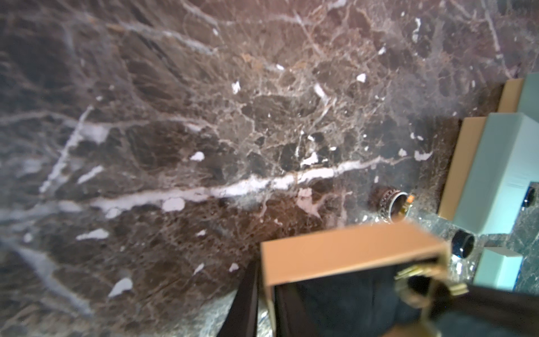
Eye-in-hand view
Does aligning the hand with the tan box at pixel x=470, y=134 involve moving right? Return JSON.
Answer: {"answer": true}
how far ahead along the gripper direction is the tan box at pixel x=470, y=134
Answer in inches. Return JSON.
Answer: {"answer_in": 2.9}
